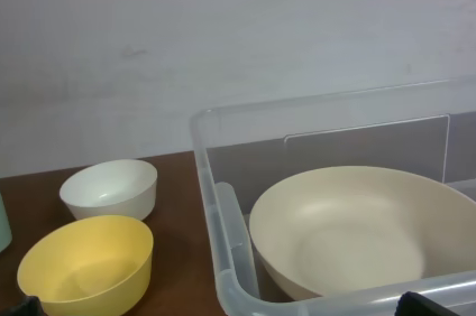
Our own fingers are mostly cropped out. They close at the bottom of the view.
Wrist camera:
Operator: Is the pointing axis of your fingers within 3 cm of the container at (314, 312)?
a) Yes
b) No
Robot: b
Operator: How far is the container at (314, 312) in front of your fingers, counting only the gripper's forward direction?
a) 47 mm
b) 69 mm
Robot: a
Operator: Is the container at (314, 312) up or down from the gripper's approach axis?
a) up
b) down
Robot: b
